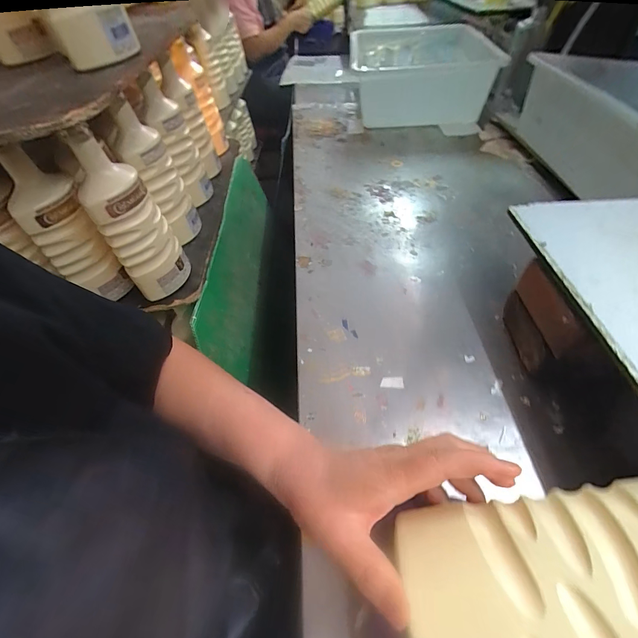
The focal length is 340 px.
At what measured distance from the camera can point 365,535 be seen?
212 mm

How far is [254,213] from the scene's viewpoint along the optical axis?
2.607 ft

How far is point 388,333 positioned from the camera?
47.3cm

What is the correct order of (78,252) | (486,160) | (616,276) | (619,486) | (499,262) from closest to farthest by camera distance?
(619,486), (616,276), (78,252), (499,262), (486,160)

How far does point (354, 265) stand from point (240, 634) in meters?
0.469

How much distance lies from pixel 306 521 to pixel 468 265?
0.467 m

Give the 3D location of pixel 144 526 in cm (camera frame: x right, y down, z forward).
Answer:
(-10.8, 12.8, 21.0)

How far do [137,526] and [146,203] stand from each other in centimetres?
38.7

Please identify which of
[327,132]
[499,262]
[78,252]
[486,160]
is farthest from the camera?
[327,132]

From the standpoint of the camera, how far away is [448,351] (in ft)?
1.468

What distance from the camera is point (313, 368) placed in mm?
446

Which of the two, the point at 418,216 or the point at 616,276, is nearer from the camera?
the point at 616,276

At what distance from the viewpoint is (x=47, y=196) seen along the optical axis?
0.404 m

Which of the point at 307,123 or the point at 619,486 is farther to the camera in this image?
the point at 307,123

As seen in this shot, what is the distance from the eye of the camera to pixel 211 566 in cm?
24.5

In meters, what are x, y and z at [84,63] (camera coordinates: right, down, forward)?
(-0.264, -0.288, 0.382)

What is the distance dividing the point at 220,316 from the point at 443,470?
46.6 cm

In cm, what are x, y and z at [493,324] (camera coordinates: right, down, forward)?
(24.4, 0.7, 47.4)

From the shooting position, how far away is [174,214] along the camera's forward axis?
0.544 meters

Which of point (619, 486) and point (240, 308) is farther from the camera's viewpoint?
point (240, 308)

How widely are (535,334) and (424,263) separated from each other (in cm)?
21.1

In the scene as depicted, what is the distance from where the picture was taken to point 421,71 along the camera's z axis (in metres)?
0.599

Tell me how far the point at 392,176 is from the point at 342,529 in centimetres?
66.3
